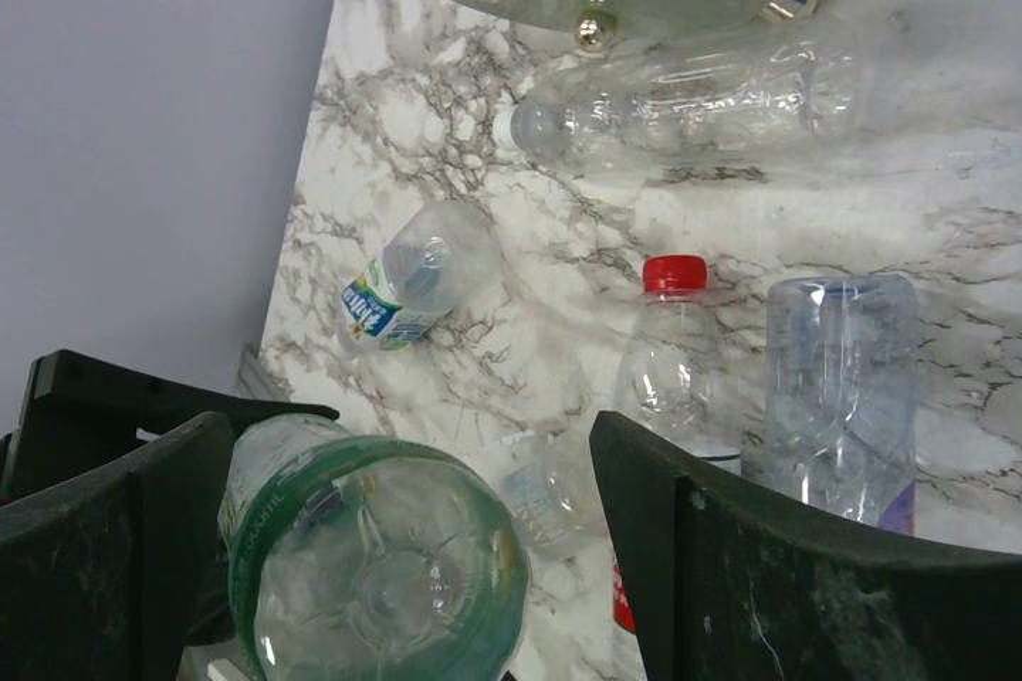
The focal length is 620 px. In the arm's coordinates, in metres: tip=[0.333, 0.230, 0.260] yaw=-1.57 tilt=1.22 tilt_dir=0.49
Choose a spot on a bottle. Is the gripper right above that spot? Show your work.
Bottle: at (843, 334)
Spot straight below the gripper: (791, 411)
Offset right in the picture ≈ 0.021 m
Offset up in the picture ≈ 0.035 m
Picture right, in the arm's axes = (cos(yaw), sin(yaw)) = (cos(-1.57), sin(-1.57)) = (0.001, -1.000)
Picture up, in the arm's axes = (-sin(yaw), cos(yaw)) = (1.000, 0.001)
Move = offset right × picture right + offset up × picture up = 0.021 × (0.001, -1.000) + 0.035 × (1.000, 0.001) = (0.035, -0.021) m
Target = tip + move = (0.333, 0.230) + (0.035, -0.021) = (0.368, 0.209) m
Distance to move = √(0.035² + (-0.021)²) = 0.041 m
Lined up (within 0.02 m)? 0.041 ≥ 0.02, so no
